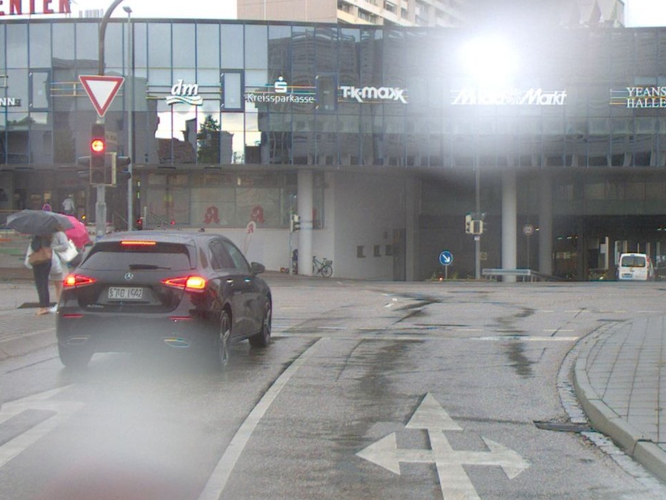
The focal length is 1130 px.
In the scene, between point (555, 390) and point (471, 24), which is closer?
point (555, 390)

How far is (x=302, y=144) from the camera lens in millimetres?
57641

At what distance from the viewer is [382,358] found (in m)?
13.3

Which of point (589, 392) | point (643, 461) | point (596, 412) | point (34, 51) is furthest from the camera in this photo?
point (34, 51)

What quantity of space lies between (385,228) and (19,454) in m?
62.5

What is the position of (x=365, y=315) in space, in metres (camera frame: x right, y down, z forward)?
(0.59, 1.13, 20.61)

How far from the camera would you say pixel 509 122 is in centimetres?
5932

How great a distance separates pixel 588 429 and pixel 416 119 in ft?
164

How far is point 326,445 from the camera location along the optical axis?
8.20m

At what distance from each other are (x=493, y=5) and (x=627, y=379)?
56705 millimetres

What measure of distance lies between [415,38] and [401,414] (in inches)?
2000

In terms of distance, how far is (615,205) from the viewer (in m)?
68.3

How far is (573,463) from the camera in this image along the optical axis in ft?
25.4

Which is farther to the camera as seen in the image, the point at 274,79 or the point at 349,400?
the point at 274,79

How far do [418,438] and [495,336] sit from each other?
7.74 metres

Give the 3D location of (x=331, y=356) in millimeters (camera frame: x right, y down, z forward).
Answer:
(-14, 1232, 13728)

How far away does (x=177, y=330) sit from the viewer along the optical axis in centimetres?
1172

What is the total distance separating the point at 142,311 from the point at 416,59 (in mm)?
48483

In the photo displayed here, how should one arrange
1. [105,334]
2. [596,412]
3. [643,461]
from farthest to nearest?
[105,334] > [596,412] > [643,461]

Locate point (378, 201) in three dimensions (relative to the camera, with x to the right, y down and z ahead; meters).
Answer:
(2.79, -2.80, 68.95)

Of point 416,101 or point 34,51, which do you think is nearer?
point 34,51

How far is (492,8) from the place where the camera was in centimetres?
6566

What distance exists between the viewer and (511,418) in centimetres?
970
